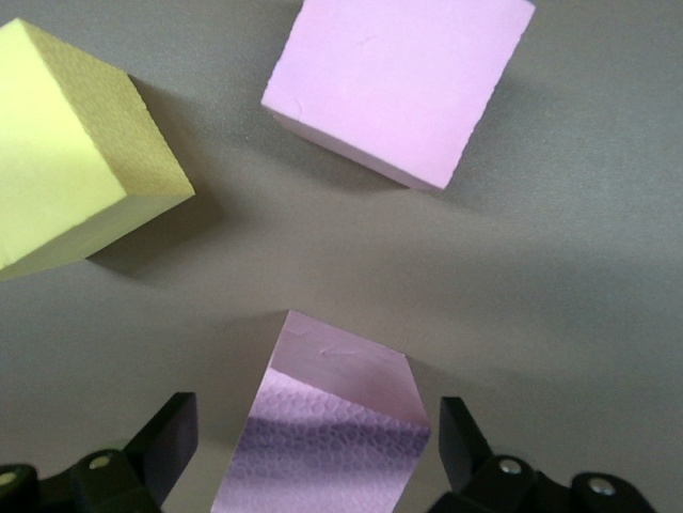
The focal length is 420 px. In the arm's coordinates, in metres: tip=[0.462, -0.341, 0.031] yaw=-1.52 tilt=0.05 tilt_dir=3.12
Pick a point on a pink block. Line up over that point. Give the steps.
Pink block: at (333, 440)
Spot straight below the gripper: (318, 417)
Gap right in the picture ≈ 0.007 m
Gap up in the picture ≈ 0.008 m (measured in the arm's xy plane; from this camera angle, the point appears below the landing spot)
Picture right, in the arm's axes = (cos(yaw), sin(yaw)) = (cos(-1.52), sin(-1.52)) = (0.051, -0.999)
Picture up, in the arm's axes = (-sin(yaw), cos(yaw)) = (0.999, 0.051)
Move = gap right * picture right + gap up * picture up = 0.007 * (0.051, -0.999) + 0.008 * (0.999, 0.051) = (0.008, -0.007) m
New position = tip + move = (0.462, -0.341) + (0.008, -0.007) = (0.470, -0.348) m
Length of the move = sqrt(0.008^2 + (-0.007)^2) = 0.011 m
Lined up before the move (within 0.02 m)? 0.011 < 0.02, so yes
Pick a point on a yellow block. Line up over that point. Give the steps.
Yellow block: at (91, 170)
Spot straight below the gripper: (318, 417)
Gap right in the picture ≈ -0.066 m
Gap up in the picture ≈ 0.096 m
Picture right, in the arm's axes = (cos(yaw), sin(yaw)) = (cos(-1.52), sin(-1.52)) = (0.051, -0.999)
Picture up, in the arm's axes = (-sin(yaw), cos(yaw)) = (0.999, 0.051)
Move = gap right * picture right + gap up * picture up = -0.066 * (0.051, -0.999) + 0.096 * (0.999, 0.051) = (0.093, 0.071) m
New position = tip + move = (0.462, -0.341) + (0.093, 0.071) = (0.555, -0.270) m
Length of the move = sqrt(0.093^2 + 0.071^2) = 0.117 m
Lined up before the move (within 0.02 m)? 0.117 >= 0.02, so no
